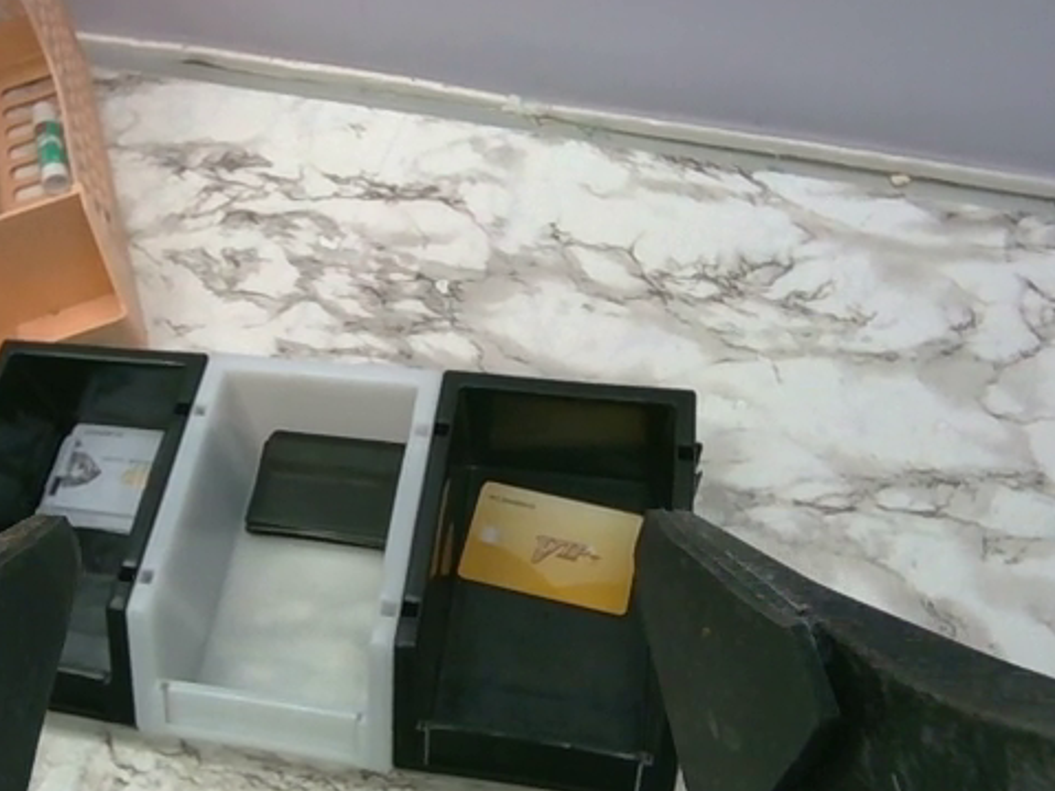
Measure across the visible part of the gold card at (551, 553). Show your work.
True span ≈ 5.4 cm
Opposite edges: (541, 597), (564, 498)
Apparent span = √((564 − 541)² + (597 − 498)²) = 102 px
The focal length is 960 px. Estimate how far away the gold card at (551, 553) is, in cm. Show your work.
Depth = focal length × true span ÷ apparent span = 960 × 5.4 ÷ 102 = 50.8 cm
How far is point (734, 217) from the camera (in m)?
0.597
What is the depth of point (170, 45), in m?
0.752
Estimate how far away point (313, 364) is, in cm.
48.0
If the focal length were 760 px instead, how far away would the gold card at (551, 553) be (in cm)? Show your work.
Depth = focal length × true span ÷ apparent span = 760 × 5.4 ÷ 102 = 40.2 cm
